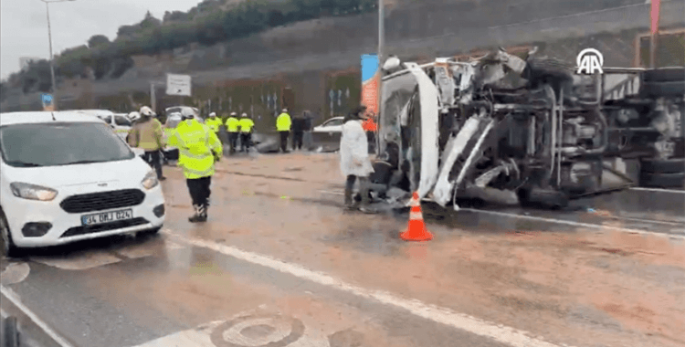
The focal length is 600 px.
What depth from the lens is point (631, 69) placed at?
939 cm

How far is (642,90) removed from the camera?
31.2 feet

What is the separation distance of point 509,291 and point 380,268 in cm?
125

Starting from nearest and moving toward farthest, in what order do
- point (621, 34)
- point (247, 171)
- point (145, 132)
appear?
point (145, 132) < point (247, 171) < point (621, 34)

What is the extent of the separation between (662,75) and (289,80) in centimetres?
3123

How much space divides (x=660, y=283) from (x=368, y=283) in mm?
2468

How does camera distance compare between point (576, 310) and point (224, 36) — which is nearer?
point (576, 310)

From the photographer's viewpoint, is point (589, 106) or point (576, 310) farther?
point (589, 106)

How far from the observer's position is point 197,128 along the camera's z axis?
7.77 meters

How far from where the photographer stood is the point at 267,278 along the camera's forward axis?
535cm

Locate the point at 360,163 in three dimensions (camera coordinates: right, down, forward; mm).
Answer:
(256, -138, 8586)

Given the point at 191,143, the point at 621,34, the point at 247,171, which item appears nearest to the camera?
the point at 191,143

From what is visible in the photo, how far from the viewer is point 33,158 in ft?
21.8

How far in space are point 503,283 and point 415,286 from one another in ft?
2.51

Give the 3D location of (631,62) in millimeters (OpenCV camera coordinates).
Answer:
(10962, -4208, 22625)

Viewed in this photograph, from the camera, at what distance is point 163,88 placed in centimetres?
5525

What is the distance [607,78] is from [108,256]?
7.39m

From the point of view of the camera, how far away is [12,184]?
6.08 metres

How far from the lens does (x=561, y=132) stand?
8.26 meters

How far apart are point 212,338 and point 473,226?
14.2ft

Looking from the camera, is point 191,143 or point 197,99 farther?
point 197,99

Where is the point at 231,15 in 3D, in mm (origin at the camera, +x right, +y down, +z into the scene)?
(-10678, -15160, 57406)

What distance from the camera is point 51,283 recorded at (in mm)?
5434
